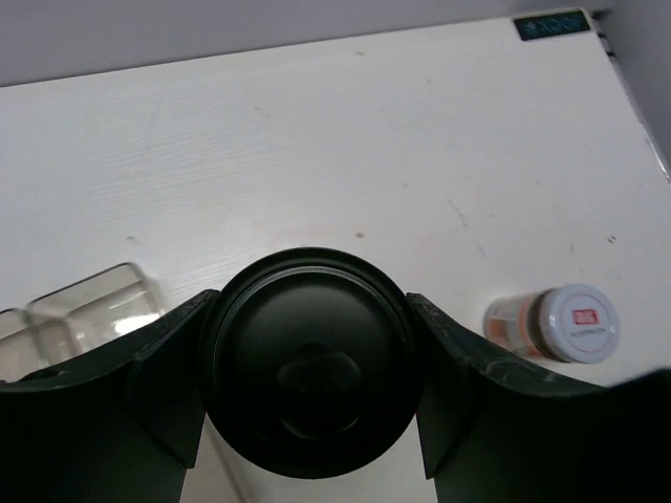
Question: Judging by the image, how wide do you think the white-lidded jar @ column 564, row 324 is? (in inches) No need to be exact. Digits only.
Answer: 2

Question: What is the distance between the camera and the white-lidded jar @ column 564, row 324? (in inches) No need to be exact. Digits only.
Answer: 12

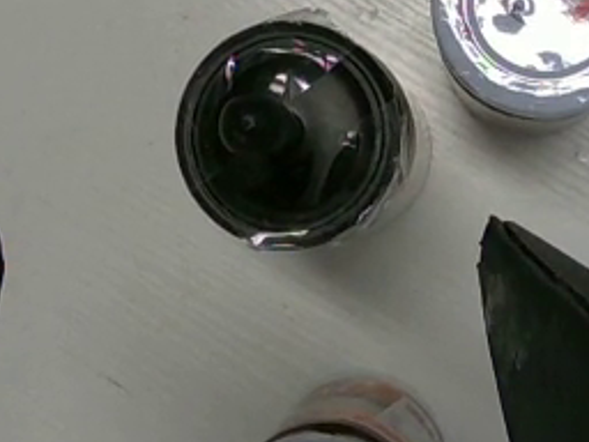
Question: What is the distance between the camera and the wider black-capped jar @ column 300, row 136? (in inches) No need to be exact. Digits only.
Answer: 9

